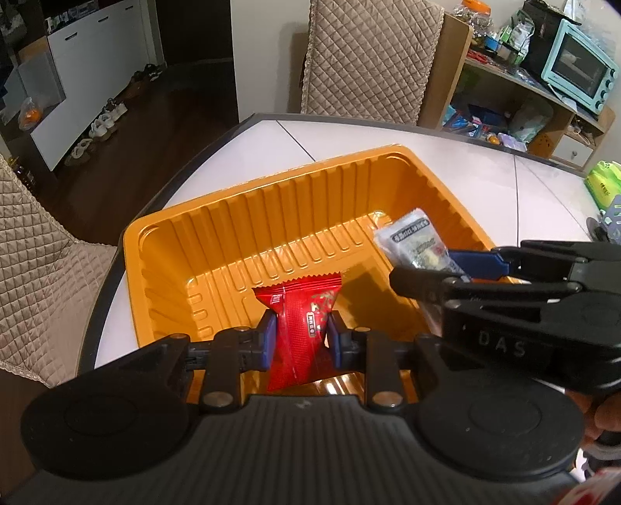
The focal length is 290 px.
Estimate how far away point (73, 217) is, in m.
1.214
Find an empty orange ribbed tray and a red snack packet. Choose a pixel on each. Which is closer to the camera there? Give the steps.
Empty orange ribbed tray: at (240, 221), depth ≈ 23.9 cm
Red snack packet: at (302, 318), depth ≈ 14.6 cm
Comparison: 14.6 < 23.9
Answer: red snack packet
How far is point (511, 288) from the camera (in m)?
0.104
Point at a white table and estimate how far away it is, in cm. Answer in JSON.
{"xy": [485, 182], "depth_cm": 35.9}
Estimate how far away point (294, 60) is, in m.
1.039
